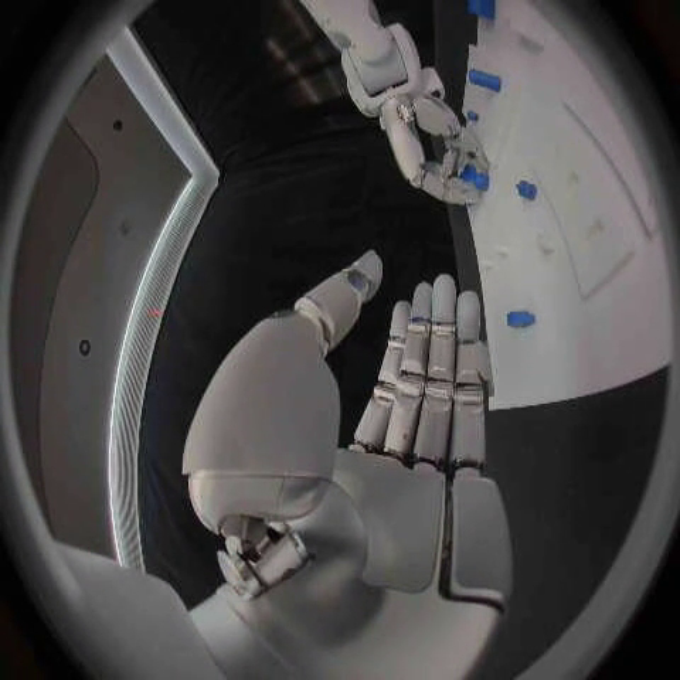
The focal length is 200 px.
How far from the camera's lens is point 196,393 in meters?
0.819

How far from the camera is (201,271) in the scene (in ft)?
3.436

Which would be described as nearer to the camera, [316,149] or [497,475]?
[497,475]

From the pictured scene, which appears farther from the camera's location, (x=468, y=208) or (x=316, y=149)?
(x=316, y=149)

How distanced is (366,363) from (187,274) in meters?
1.366

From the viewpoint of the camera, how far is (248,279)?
0.904 m

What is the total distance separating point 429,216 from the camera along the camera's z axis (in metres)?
0.752

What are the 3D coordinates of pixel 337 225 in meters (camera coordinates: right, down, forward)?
(-0.031, -0.430, 0.849)

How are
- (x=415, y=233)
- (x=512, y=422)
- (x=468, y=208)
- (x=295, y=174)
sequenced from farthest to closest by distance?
(x=295, y=174) → (x=415, y=233) → (x=468, y=208) → (x=512, y=422)

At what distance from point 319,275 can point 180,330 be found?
0.961 meters

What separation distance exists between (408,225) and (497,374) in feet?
2.345

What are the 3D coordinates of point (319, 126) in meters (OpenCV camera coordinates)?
(-0.187, -1.280, 1.099)

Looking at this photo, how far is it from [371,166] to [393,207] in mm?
322

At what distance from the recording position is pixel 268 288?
855mm

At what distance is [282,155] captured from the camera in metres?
1.171

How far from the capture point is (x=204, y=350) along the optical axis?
86.9cm

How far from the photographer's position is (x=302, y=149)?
1127 millimetres

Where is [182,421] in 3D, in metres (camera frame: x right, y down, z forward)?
(-0.885, 0.357, 0.790)

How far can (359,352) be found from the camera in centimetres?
67.1

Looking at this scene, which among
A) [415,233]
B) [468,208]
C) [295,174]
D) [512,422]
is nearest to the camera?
[512,422]

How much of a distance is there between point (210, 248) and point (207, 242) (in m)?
0.089

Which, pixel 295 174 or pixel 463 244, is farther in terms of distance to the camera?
pixel 295 174

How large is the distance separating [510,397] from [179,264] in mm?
1816
